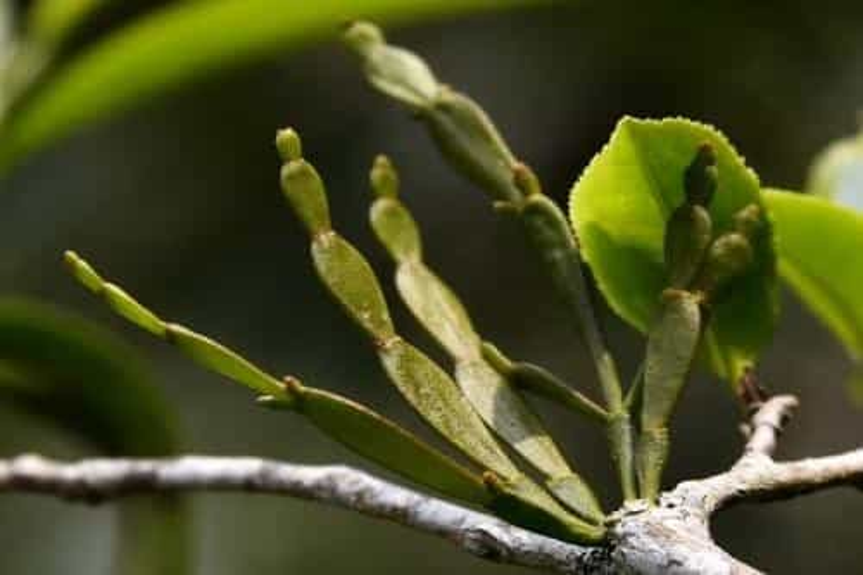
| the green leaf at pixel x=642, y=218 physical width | 0.8 inches. |
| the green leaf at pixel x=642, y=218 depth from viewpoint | 11.0 inches. |
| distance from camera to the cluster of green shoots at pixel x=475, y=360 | 10.4 inches. |
